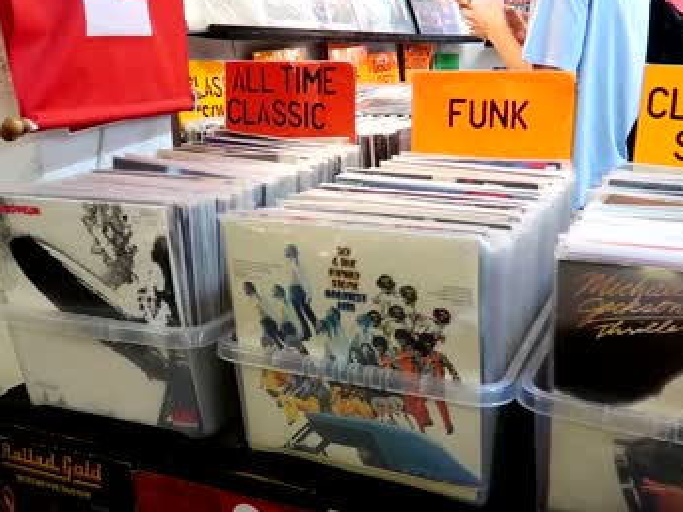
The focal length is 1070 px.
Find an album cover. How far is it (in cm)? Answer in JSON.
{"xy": [362, 332], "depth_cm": 127.5}
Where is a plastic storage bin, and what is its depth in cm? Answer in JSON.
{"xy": [378, 415], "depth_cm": 129.4}
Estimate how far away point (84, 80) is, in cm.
163.4
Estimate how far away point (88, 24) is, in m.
1.624
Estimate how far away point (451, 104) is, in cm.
172.6
